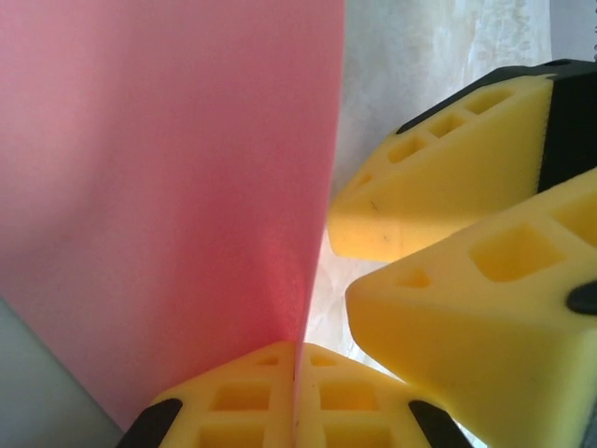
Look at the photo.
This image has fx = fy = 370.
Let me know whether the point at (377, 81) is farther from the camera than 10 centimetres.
yes
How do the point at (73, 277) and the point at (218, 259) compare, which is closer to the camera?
the point at (73, 277)
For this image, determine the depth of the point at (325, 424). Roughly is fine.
roughly 6 centimetres
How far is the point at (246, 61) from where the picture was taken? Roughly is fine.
roughly 9 centimetres
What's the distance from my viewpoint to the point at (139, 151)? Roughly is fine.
roughly 7 centimetres
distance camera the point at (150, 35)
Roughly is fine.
roughly 7 centimetres
